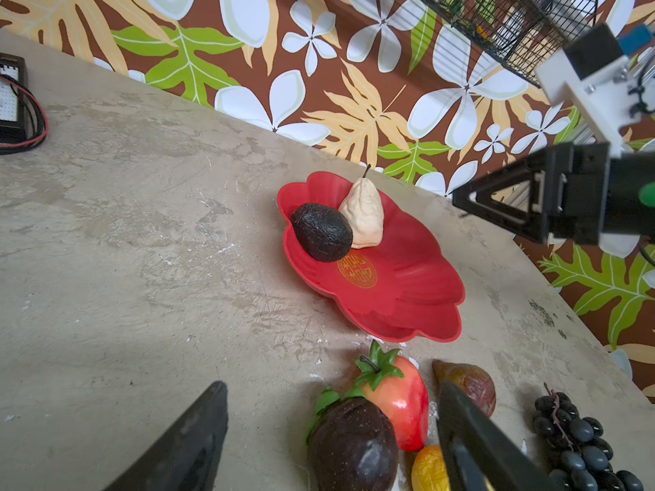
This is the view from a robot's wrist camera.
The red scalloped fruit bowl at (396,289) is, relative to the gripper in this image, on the right.
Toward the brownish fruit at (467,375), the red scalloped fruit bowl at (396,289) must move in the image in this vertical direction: down.
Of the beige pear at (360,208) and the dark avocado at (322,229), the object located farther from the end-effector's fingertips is the beige pear.
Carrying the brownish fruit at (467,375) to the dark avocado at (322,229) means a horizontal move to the left in the frame.
